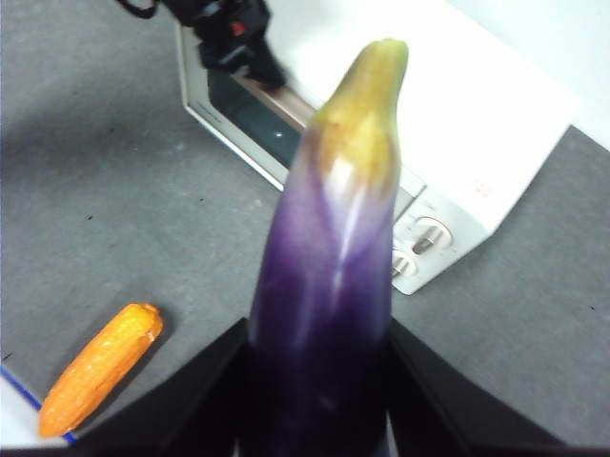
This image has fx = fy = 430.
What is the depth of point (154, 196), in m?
0.510
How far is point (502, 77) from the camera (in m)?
0.419
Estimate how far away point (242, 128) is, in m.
0.510
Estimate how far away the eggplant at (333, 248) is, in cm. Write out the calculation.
True span ≈ 2.6 cm
Edges: (266, 245), (391, 252)
Apparent span = sqrt((391 - 266)^2 + (252 - 245)^2) = 125 px
Distance = focal length * true span / apparent span = 430 * 2.6 / 125 = 8.9 cm
